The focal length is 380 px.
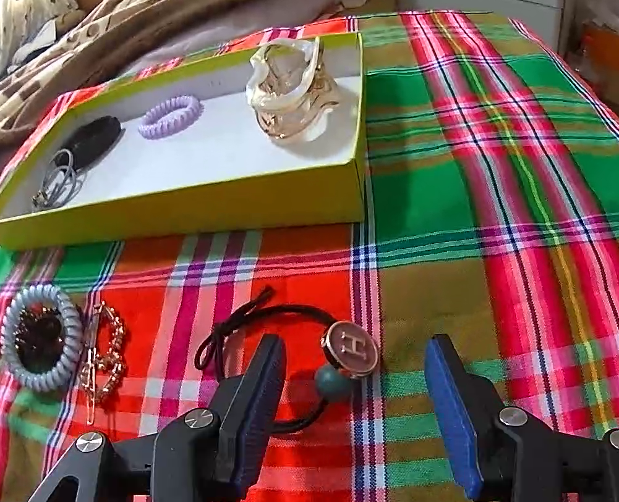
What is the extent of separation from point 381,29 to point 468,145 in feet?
0.623

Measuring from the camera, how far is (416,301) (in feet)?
0.449

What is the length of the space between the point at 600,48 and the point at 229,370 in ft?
3.532

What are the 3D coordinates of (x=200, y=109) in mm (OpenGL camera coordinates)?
(-83, 104, -263)

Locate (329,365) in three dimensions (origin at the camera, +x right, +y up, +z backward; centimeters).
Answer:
(0.6, -3.7, -12.0)

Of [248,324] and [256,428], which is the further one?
[248,324]

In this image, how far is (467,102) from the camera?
206 millimetres

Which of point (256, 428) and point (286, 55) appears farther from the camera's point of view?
point (286, 55)

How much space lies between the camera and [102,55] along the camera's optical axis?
0.502 meters

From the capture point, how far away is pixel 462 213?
15.5 centimetres

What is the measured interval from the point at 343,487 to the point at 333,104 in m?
0.206

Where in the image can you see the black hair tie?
[287, 323]

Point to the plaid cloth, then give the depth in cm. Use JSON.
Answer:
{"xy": [510, 218], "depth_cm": 14.7}

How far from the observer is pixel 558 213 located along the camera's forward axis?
0.143m

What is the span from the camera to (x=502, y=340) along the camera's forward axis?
0.391 feet

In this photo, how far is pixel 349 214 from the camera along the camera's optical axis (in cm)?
16.2

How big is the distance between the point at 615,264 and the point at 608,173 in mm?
59

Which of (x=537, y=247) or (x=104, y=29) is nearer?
(x=537, y=247)

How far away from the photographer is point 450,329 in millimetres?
127
